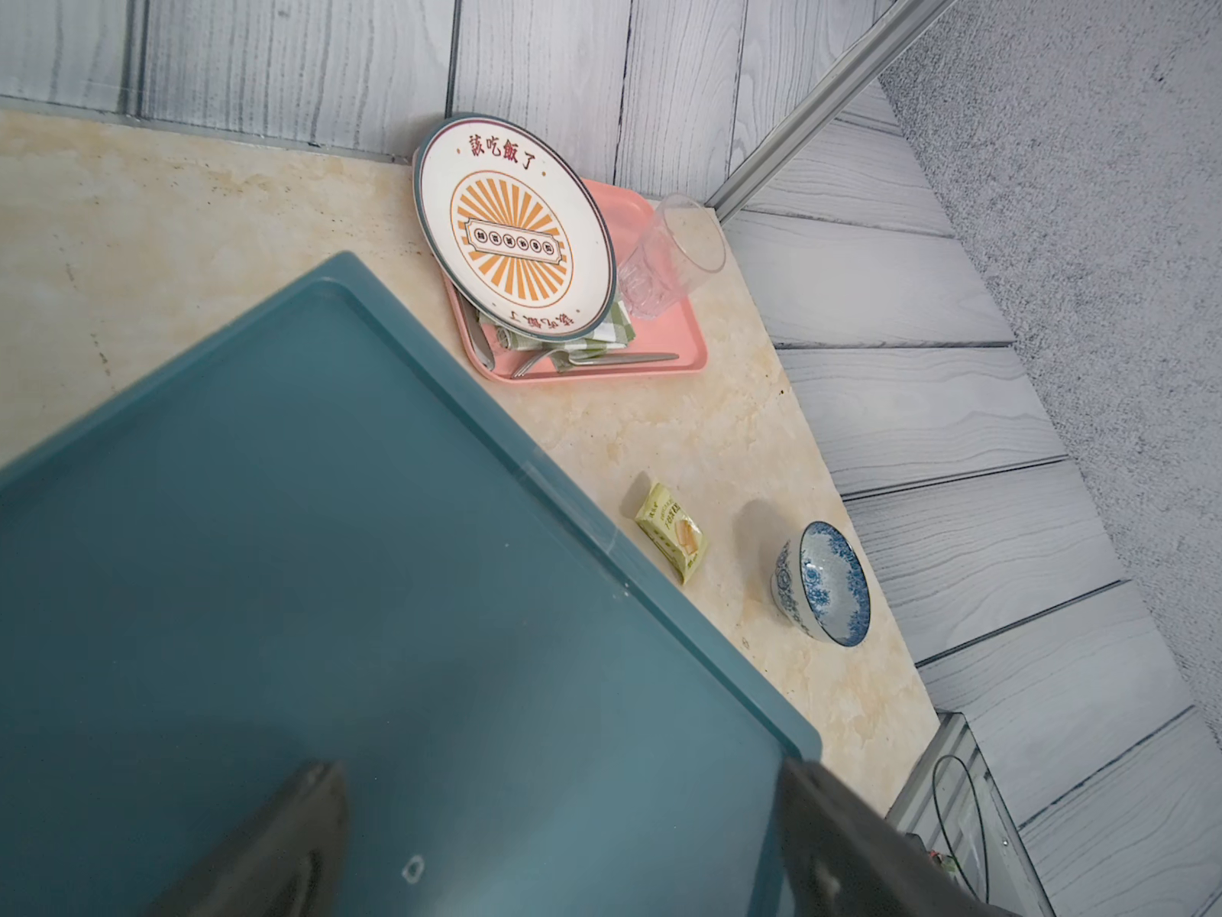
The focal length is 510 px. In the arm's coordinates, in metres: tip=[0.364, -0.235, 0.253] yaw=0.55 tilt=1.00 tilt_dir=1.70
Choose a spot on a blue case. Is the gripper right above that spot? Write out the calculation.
Blue case: pixel (463, 673)
Where the gripper would land: (310, 736)
Error right in the picture ~ -0.007 m (measured in the arm's xy plane; from this camera angle, the point appears right of the landing spot)
Error up in the picture ~ 0.017 m
Picture right, in the arm's axes = (cos(yaw), sin(yaw)) = (cos(0.55), sin(0.55)) = (0.853, 0.523)
Picture up, in the arm's axes = (-sin(yaw), cos(yaw)) = (-0.523, 0.853)
Move = error right * picture right + error up * picture up = -0.007 * (0.853, 0.523) + 0.017 * (-0.523, 0.853) = (-0.015, 0.011) m
New position = tip + move = (0.364, -0.235) + (-0.015, 0.011) = (0.349, -0.224) m
Distance to move = sqrt((-0.015)**2 + 0.011**2) = 0.019 m
Lined up (within 0.02 m)? 0.019 < 0.02, so yes
